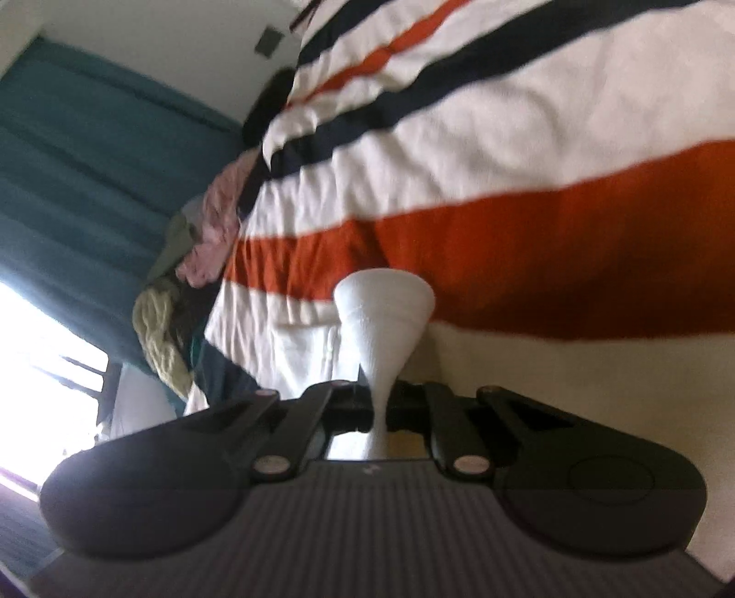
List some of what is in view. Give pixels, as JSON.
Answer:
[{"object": "white fabric tuft", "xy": [383, 308]}]

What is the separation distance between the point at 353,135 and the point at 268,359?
0.926 ft

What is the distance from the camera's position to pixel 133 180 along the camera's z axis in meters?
1.36

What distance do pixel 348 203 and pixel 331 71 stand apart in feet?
1.50

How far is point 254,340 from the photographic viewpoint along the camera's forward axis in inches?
17.14

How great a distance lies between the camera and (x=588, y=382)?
11.9cm

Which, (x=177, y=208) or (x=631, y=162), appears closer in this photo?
(x=631, y=162)

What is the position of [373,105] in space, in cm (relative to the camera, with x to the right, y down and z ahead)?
(-0.1, -22.5, 38.2)

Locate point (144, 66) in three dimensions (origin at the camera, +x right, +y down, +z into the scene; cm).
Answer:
(-125.9, -120.7, 125.7)

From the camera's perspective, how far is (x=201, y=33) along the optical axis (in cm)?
107.2

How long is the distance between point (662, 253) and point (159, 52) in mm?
2000

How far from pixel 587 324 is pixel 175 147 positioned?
6.365 ft

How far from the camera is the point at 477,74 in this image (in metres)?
0.24

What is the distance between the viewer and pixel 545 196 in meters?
0.16

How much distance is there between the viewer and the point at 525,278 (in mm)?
162

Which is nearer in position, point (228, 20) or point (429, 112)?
point (429, 112)

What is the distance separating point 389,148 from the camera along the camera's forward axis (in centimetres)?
31.1

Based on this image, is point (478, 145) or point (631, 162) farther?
point (478, 145)
